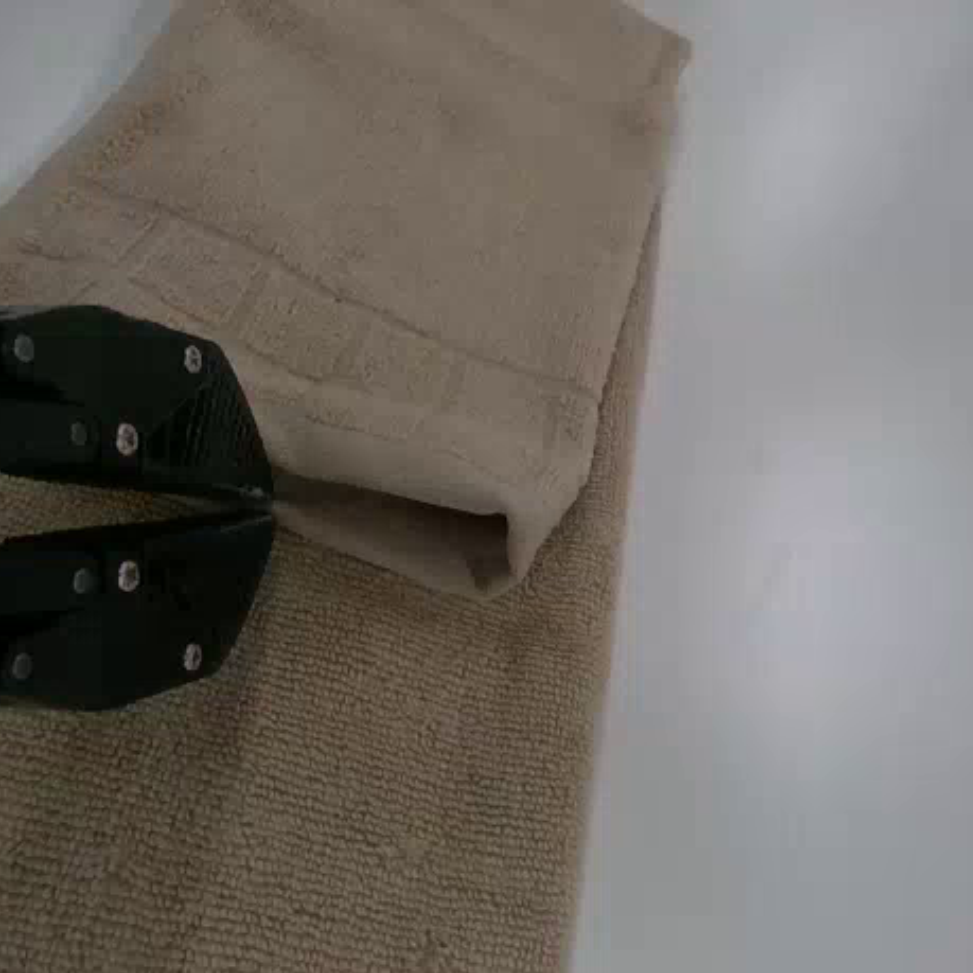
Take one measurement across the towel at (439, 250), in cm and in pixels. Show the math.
True span ≈ 18.3 cm
Opposite edges: (156, 42), (605, 372)
Span in the image = sqrt((605 - 156)^2 + (372 - 42)^2) = 557 px
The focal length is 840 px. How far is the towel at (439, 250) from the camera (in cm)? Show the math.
Distance from the camera = focal length * true span / span in the image = 840 * 18.3 / 557 = 27.6 cm
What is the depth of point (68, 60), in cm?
25.9
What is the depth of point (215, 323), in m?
0.227
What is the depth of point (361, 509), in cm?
21.9
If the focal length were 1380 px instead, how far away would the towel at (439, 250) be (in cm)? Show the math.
Distance from the camera = focal length * true span / span in the image = 1380 * 18.3 / 557 = 45.3 cm
